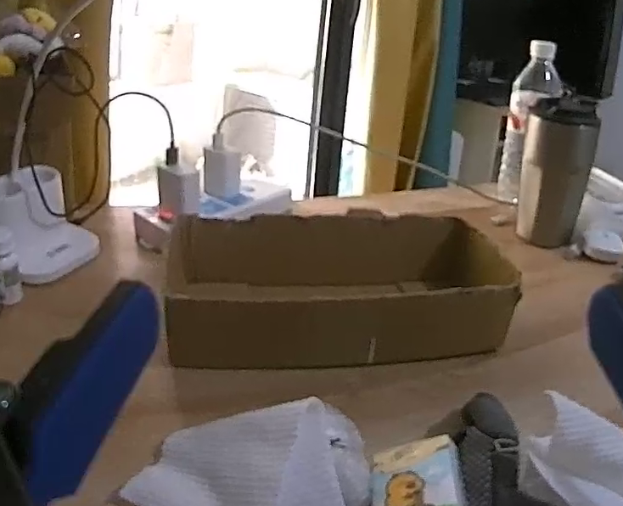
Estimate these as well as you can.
What depth would a depth sensor at the camera report for the spot at (83,498)? Report lengths in centimetres.
Answer:
25.1 cm.
What is the distance between the spot at (36,280) and the wooden table seen at (558,298), measured point to point? Report lengths in centimetres.
Answer:
48.7 cm.
What's the distance from my viewpoint to the wooden table seen at (558,298)? Report lengths in centimetres.
Answer:
46.7 cm.
